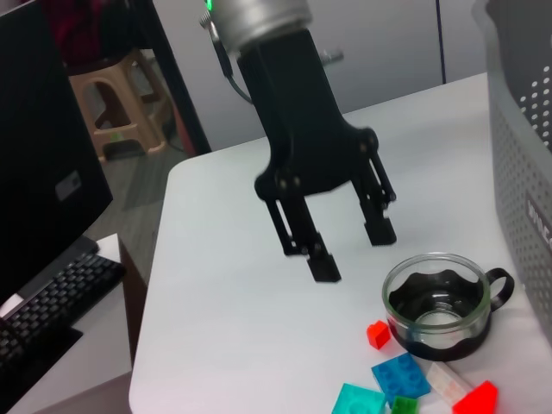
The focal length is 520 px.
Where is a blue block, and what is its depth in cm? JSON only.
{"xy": [399, 375], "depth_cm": 37.5}
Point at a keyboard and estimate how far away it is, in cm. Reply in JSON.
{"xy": [87, 279], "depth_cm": 87.7}
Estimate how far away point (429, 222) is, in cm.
50.7
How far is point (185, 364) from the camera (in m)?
0.452
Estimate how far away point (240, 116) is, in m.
0.870
